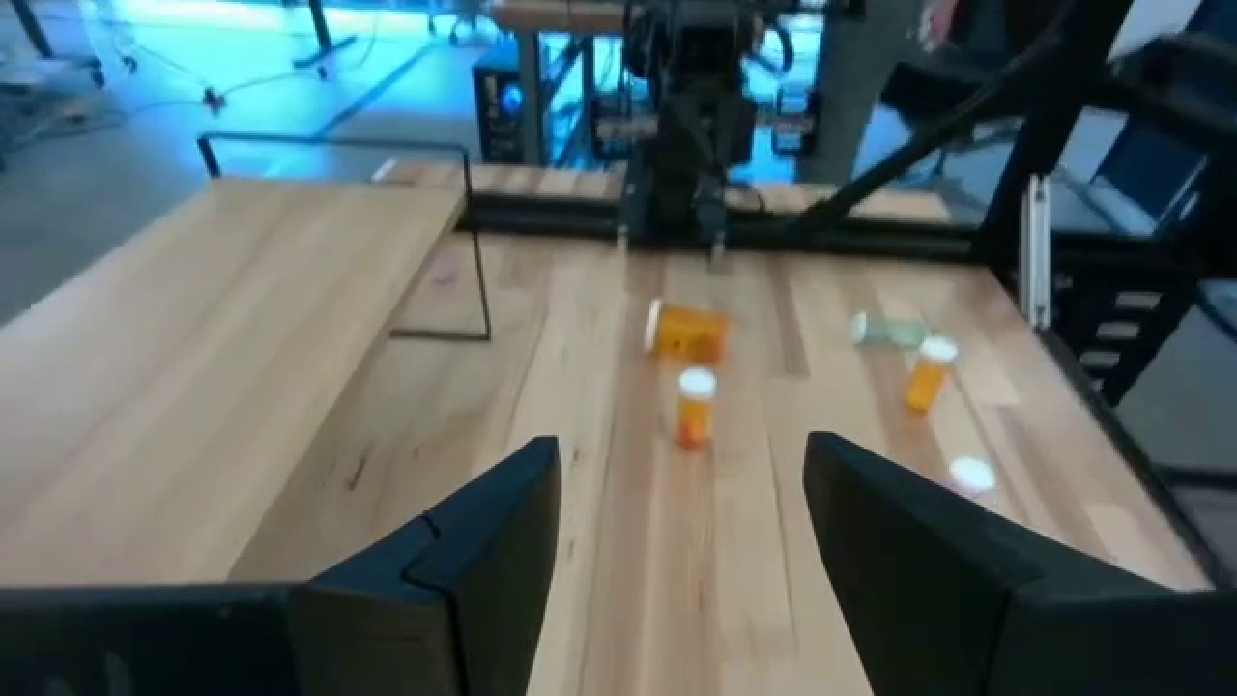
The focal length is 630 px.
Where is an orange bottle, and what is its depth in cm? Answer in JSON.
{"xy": [938, 350], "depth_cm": 48.9}
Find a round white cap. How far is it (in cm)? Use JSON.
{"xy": [973, 472], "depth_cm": 38.8}
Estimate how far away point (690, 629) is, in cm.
37.0
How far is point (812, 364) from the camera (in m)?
0.56
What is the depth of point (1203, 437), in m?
1.79
